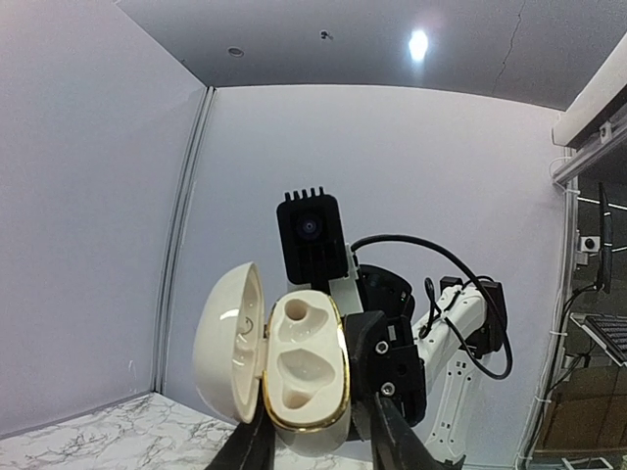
Prompt: Let me know the depth of the spot at column 377, row 150. Roughly is fine.
Response: 78 cm.

Prompt: I want to know how far the spot at column 62, row 69 is from the camera. Roughly is fine.
Response: 46 cm.

Prompt: Looking at this photo, what's the depth of the spot at column 481, row 214? Roughly is fine.
Response: 69 cm.

Prompt: Which of the spot at column 303, row 284 and the spot at column 486, row 71 is at the front, depth-wise?
Response: The spot at column 303, row 284.

